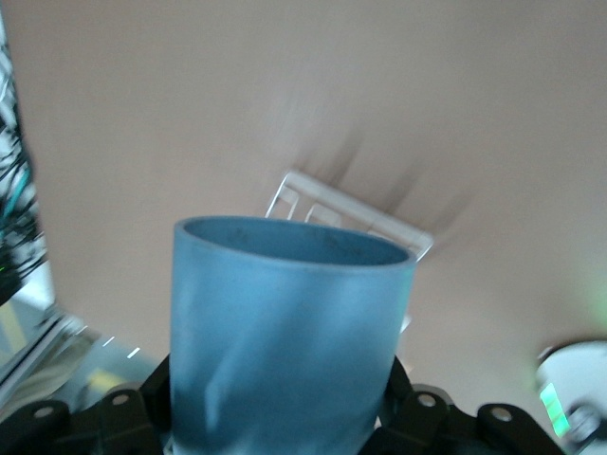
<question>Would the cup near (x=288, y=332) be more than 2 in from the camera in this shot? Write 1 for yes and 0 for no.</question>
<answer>1</answer>
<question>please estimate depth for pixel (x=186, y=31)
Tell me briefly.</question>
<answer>Estimated at 16.3 in.</answer>
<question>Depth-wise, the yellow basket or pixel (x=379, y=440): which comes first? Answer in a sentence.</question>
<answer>No yellow basket in view, so I can't say.</answer>
